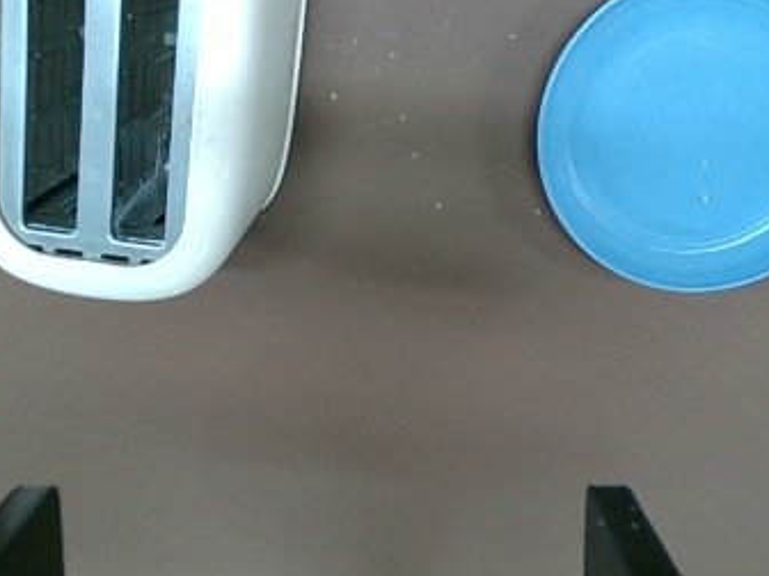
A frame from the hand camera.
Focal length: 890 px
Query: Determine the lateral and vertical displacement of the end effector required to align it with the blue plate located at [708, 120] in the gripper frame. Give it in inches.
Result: You'd move 8.2 in right and 2.3 in up.
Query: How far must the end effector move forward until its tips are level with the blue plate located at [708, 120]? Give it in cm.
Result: About 38.2 cm, forward only.
